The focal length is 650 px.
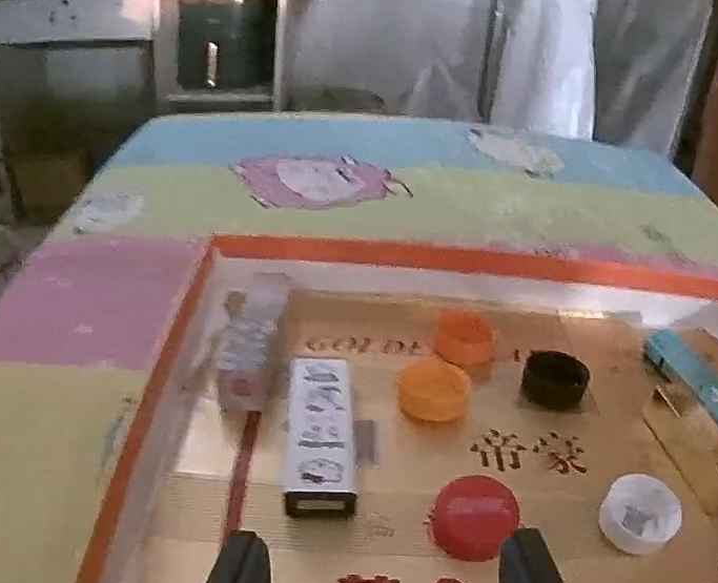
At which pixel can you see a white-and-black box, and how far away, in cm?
(324, 451), 22.2 cm

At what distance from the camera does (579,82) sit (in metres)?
1.36

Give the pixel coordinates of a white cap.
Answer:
(641, 511)

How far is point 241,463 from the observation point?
0.23m

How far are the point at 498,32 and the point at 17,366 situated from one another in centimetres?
190.2

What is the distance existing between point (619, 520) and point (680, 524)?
2.5cm

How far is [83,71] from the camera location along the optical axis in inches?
70.29

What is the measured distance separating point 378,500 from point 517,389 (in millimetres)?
92

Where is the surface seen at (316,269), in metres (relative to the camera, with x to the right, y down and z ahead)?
(-0.022, -0.011, 0.332)

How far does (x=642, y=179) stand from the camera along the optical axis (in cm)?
56.5

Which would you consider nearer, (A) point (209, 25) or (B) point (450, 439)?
(B) point (450, 439)

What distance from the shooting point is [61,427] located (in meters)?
0.25

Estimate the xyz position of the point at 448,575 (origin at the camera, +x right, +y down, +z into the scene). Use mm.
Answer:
(29, 94, 198)

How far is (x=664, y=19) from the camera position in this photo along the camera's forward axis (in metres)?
1.39

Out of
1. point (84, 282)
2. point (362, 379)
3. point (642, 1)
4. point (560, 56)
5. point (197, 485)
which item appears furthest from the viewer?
point (642, 1)

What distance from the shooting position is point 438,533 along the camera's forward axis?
0.21 m

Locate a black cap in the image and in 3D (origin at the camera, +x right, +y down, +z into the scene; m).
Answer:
[555,379], at (0.085, 0.037, 0.269)

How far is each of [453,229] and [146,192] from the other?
0.22m

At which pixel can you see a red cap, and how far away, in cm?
(476, 514), 20.5 cm

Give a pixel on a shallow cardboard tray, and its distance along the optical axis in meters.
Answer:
(140,445), 0.213 meters

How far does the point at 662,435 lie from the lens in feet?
0.83

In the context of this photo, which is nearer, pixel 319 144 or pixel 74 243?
pixel 74 243
